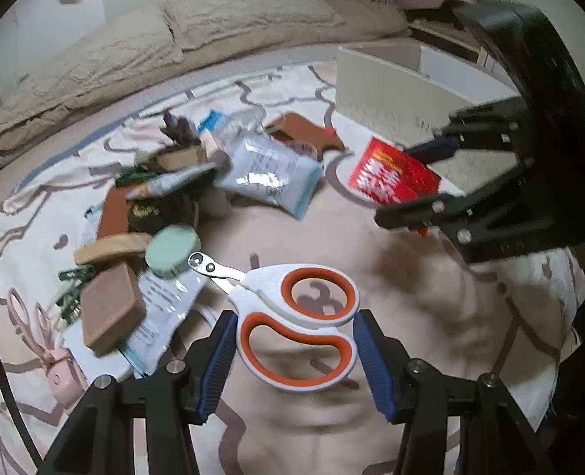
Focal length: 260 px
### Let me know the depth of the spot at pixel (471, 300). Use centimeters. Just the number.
20.7

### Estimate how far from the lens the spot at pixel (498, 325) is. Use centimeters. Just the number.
18.3

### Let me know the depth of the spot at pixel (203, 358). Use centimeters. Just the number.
8.8

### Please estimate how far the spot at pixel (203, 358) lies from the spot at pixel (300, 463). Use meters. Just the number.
0.127

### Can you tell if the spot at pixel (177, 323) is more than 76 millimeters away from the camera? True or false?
true

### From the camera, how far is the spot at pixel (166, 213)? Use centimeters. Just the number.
23.3

